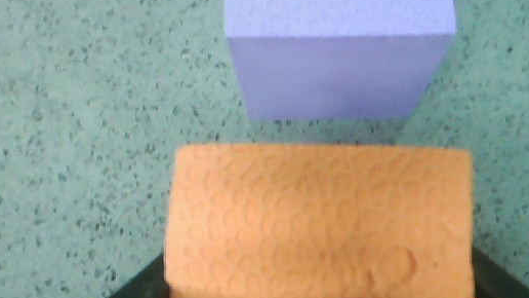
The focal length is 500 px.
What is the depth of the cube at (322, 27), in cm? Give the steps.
Physical size ≈ 6.0 cm
Opposite edges: (226, 27), (455, 27)
Size in pixels = 455 - 226 = 229 px
Distance = focal length · physical size / size in pixels = 500 · 6.0 / 229 = 13.1 cm
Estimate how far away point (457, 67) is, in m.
0.195
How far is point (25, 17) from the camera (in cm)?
19.8
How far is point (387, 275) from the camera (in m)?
0.090
